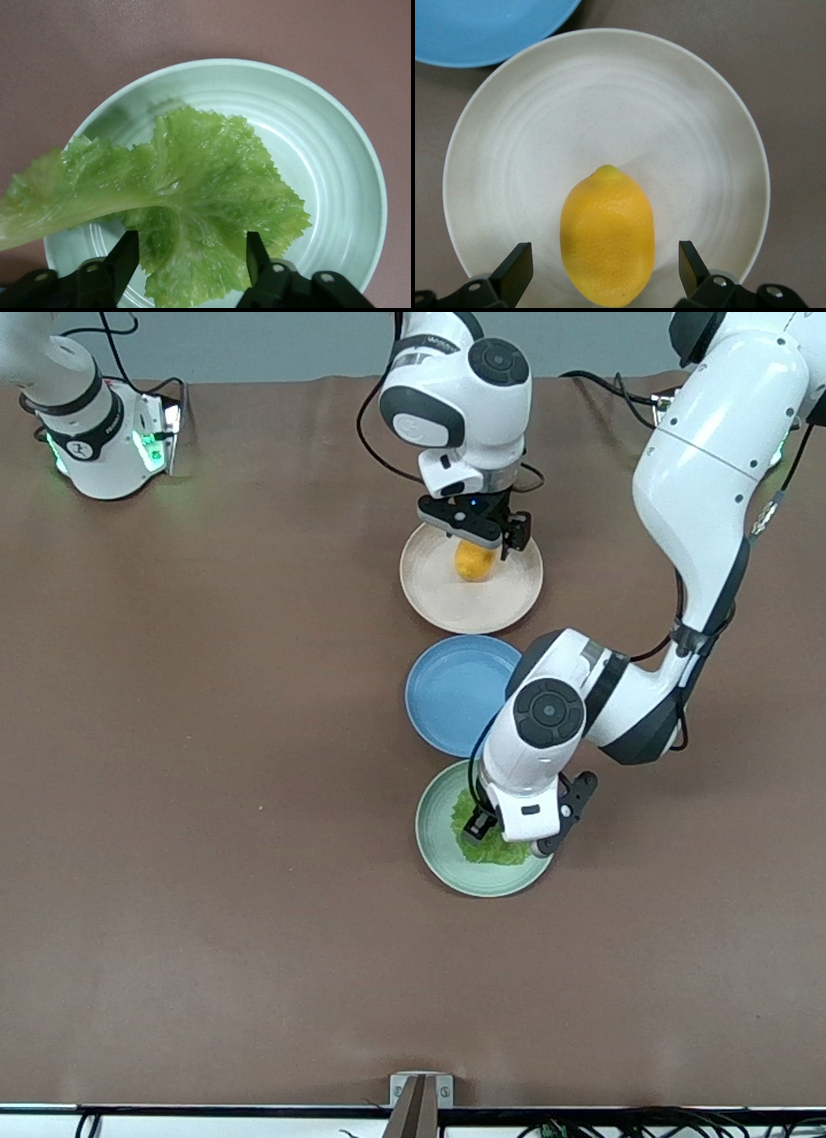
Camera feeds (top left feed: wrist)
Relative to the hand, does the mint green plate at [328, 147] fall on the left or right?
It's right for the mint green plate at [328, 147].
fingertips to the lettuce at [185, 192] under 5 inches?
Yep.
